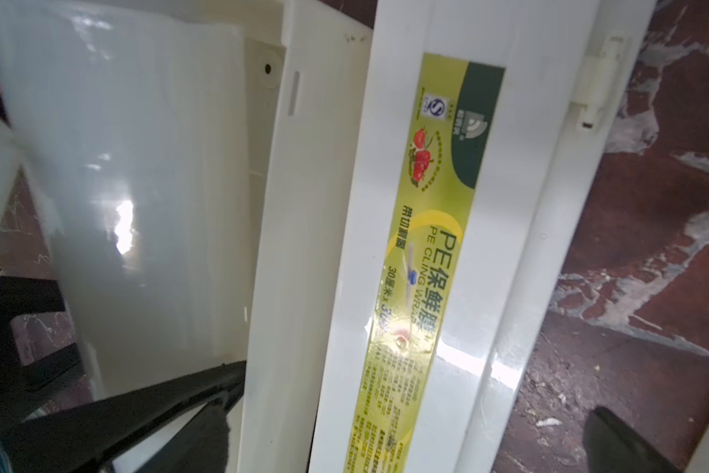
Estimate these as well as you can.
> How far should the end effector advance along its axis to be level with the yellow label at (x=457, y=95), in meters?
0.070 m
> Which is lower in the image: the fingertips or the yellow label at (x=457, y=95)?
the fingertips
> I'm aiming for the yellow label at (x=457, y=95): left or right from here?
right
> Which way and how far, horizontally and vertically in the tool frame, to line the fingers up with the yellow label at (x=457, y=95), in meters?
0.018 m to the right, 0.067 m up
